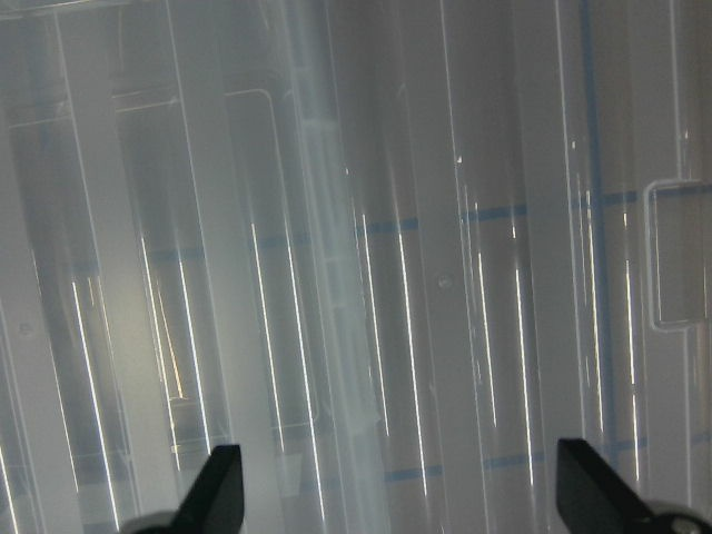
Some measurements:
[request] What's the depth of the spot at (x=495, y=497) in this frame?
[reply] About 50.8 centimeters
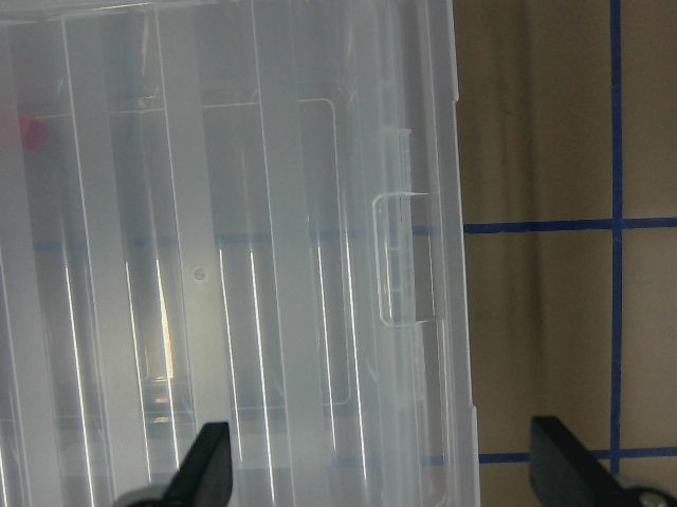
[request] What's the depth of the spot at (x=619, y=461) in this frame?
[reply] About 51.1 centimeters
